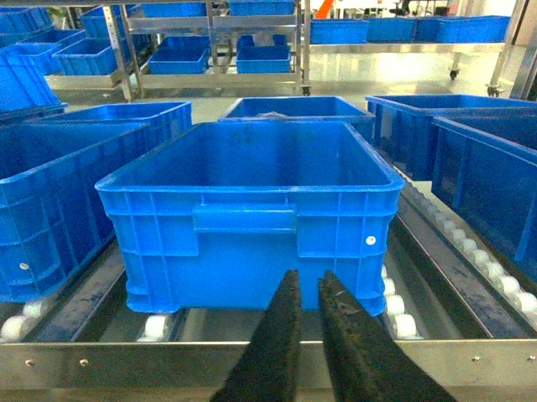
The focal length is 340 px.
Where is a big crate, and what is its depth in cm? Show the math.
Position in the image: (232, 204)
Edges: (109, 214), (391, 219)
Apparent size = sqrt((391 - 109)**2 + (219 - 214)**2) = 282 px
Physical size ~ 29.6 cm
Distance = focal length * physical size / apparent size = 340 * 29.6 / 282 = 35.7 cm
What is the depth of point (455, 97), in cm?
107.2
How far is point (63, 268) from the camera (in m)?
0.456
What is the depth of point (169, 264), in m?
0.377
